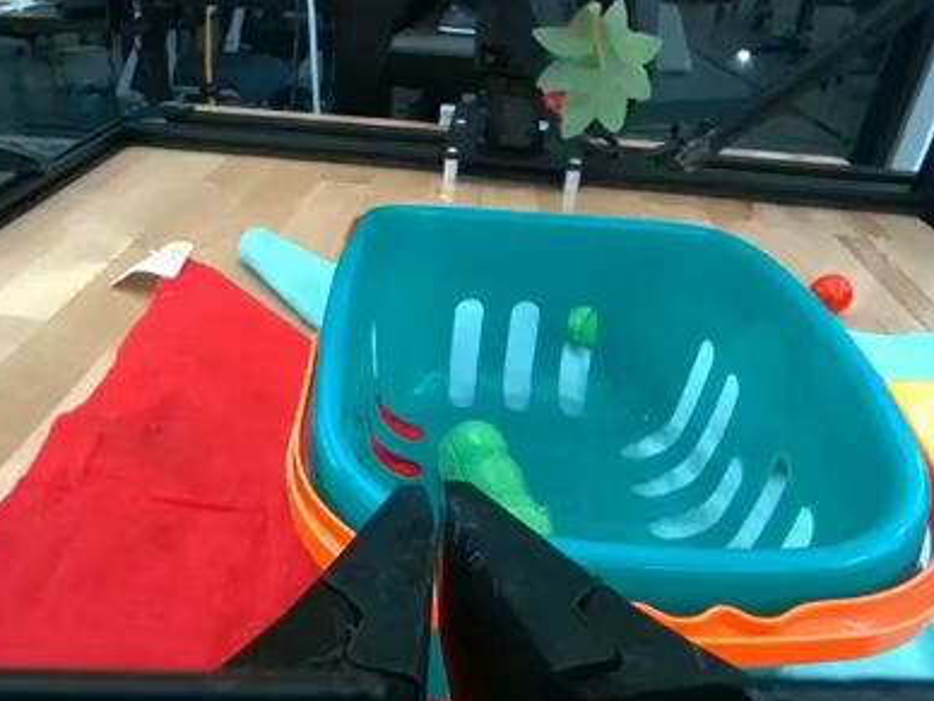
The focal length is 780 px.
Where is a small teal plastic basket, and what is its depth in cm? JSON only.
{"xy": [711, 446], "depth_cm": 31.2}
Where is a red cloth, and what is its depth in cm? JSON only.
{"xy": [133, 564], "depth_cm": 27.6}
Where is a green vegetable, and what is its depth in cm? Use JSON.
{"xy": [477, 461], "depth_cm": 28.9}
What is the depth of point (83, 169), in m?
0.650
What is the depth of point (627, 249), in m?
0.343
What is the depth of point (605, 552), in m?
0.168
